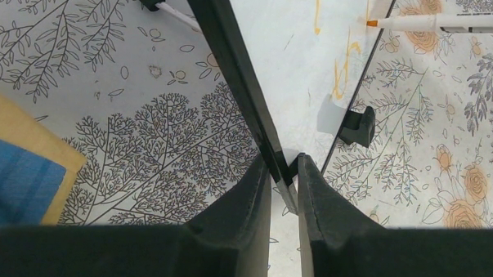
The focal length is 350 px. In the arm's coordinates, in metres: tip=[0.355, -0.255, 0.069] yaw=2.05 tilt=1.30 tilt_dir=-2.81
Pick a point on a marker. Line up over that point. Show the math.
Marker: pixel (485, 22)
Going straight down, the gripper lands at: (285, 160)
Error right in the image ≈ 0.085 m
Error up in the image ≈ 0.068 m
Image right, in the arm's axes = (cos(yaw), sin(yaw)) = (cos(2.05), sin(2.05)) = (-0.461, 0.887)
Image up, in the arm's axes = (-sin(yaw), cos(yaw)) = (-0.887, -0.461)
Move = error right · image right + error up · image up = 0.085 · (-0.461, 0.887) + 0.068 · (-0.887, -0.461) = (-0.100, 0.044) m
New position = tip + move = (0.355, -0.255) + (-0.100, 0.044) = (0.255, -0.211) m
Length of the move = √((-0.100)² + 0.044²) = 0.109 m
Already lined up (within 0.02 m)? 0.109 ≥ 0.02, so no
